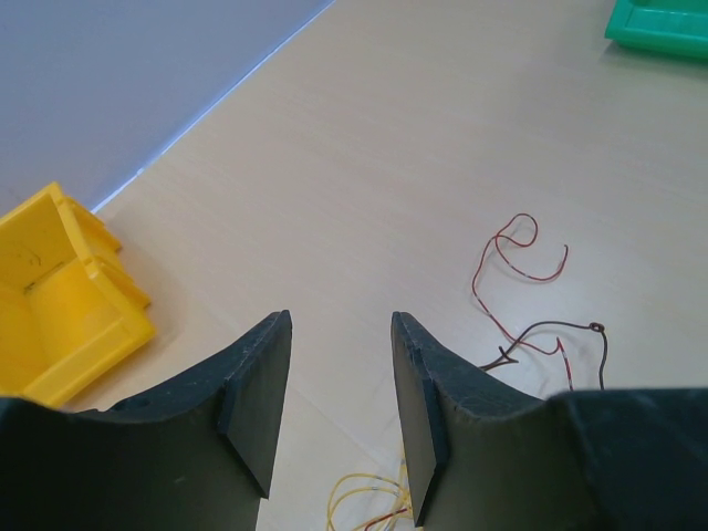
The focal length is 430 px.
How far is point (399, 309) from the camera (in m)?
0.345
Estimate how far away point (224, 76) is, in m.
0.539
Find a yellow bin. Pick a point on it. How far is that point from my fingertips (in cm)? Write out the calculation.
Where the fingertips would meet: at (340, 318), depth ≈ 14.9 cm
Yellow bin: at (72, 309), depth ≈ 42.2 cm
Forward = object depth − fingertip depth = 42.2 − 14.9 = 27.3 cm
Right of the fingertips ≈ -27.4 cm
Down from the fingertips ≈ 2.1 cm
Straight-line distance = √(forward² + right² + down²) = √(27.3² + (-27.4)² + 2.1²) = 38.7 cm
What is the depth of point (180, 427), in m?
0.058
